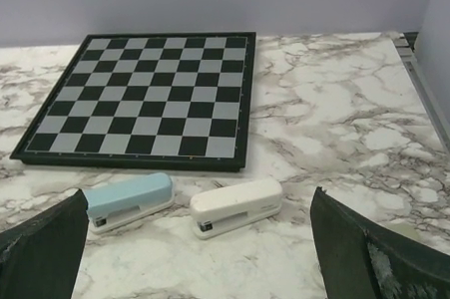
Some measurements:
the chessboard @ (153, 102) distance from fingertips = 0.45 m
